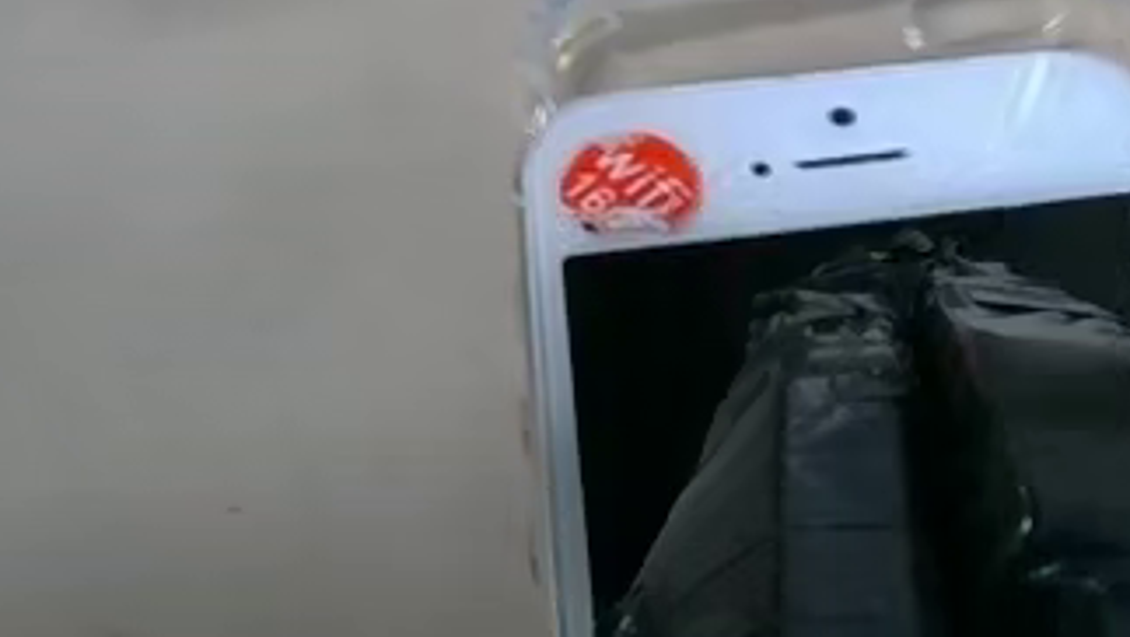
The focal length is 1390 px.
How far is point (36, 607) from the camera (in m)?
0.11
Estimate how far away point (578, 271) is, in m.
0.12
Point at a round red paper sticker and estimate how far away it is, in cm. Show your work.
Position in the image: (634, 180)
Endpoints: (561, 182), (701, 182)
Apparent span = 701 - 561 = 140 px
True span ≈ 1.2 cm
Distance from the camera = focal length × true span / apparent span = 1390 × 1.2 / 140 = 11.9 cm
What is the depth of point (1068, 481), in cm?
6.4
